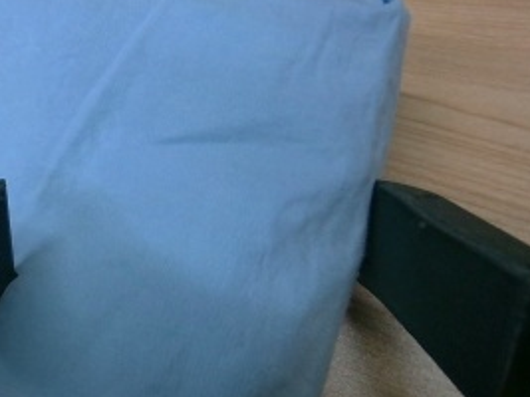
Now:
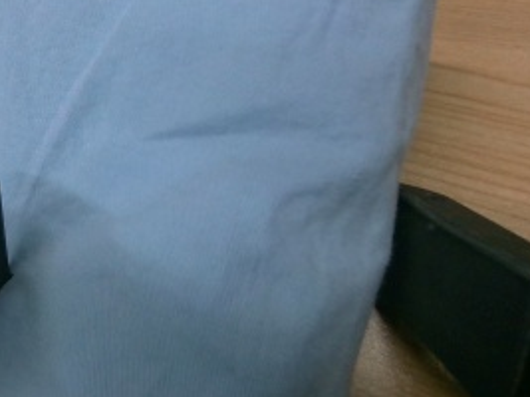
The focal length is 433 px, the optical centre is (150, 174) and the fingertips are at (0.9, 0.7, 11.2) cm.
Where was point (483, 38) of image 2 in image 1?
[445, 73]
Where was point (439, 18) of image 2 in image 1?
[409, 57]
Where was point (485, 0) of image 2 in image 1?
[447, 41]
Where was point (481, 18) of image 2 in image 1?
[444, 56]
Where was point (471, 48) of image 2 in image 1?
[435, 82]
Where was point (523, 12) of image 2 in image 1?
[478, 53]
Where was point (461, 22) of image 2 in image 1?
[427, 59]
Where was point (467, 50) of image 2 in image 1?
[431, 83]
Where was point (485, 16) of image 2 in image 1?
[447, 55]
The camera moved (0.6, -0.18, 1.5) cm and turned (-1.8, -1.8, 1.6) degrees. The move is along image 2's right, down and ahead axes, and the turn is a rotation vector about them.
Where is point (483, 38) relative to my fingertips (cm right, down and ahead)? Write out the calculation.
In image 1: (445, 73)
Lens distortion: small
Corrected for the turn = (445, 73) rotated by (1.8, 1.8, -1.6) degrees = (465, 47)
Disparity in x = 465 − 483 = -18 px
Pixels from centre = 465 − 150 = 315 px
Depth = (focal length × move right − pixels from centre × move ahead) / disparity = (433 × 0.6 − 315 × 1.5) / (-18) = (259.8 − 472.5) / (-18) = -212.7 / (-18) = 11.8 cm
Right of the camera = (x − centre x) × depth / focal length = (483 − 150) × 11.8 / 433 = 9.1 cm
Down from the camera = (y − centre y) × depth / focal length = (38 − 174) × 11.8 / 433 = -3.7 cm
From the fingertips = (right, down, depth) − fingertips = (9.1, -3.7, 11.8) − (0.9, 0.7, 11.2) = (8.2, -4.4, 0.6) cm
Between the fingers? no
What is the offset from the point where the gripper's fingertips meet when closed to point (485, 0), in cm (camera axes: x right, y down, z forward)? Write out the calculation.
In image 1: (447, 41)
Lens distortion: small
Corrected for the turn = (447, 41) rotated by (1.8, 1.8, -1.6) degrees = (467, 14)
Disparity in x = 467 − 485 = -18 px
Pixels from centre = 467 − 150 = 317 px
Depth = (focal length × move right − pixels from centre × move ahead) / disparity = (433 × 0.6 − 317 × 1.5) / (-18) = (259.8 − 475.5) / (-18) = -215.7 / (-18) = 12.0 cm
Right of the camera = (x − centre x) × depth / focal length = (485 − 150) × 12.0 / 433 = 9.3 cm
Down from the camera = (y − centre y) × depth / focal length = (0 − 174) × 12.0 / 433 = -4.8 cm
From the fingertips = (right, down, depth) − fingertips = (9.3, -4.8, 12.0) − (0.9, 0.7, 11.2) = (8.4, -5.5, 0.8) cm
Between the fingers? no
